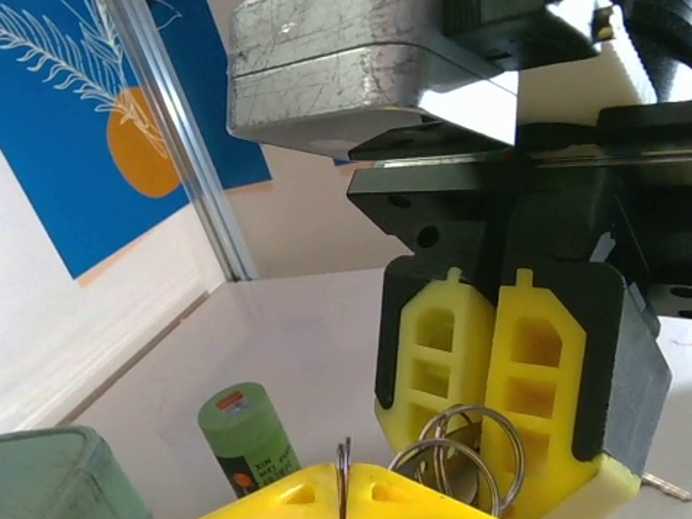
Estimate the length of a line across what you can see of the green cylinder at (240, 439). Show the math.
True size ≈ 4.6 cm
Opposite edges: (214, 453), (278, 421)
Size in the image = √((278 − 214)² + (453 − 421)²) = 72 px
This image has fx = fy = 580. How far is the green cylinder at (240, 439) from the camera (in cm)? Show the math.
Distance = focal length × true size ÷ size in the image = 580 × 4.6 ÷ 72 = 37.1 cm
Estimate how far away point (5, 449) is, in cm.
46.0
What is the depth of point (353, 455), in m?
0.46
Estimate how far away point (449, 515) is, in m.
0.07
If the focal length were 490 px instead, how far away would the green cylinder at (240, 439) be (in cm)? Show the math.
Distance = focal length × true size ÷ size in the image = 490 × 4.6 ÷ 72 = 31.3 cm
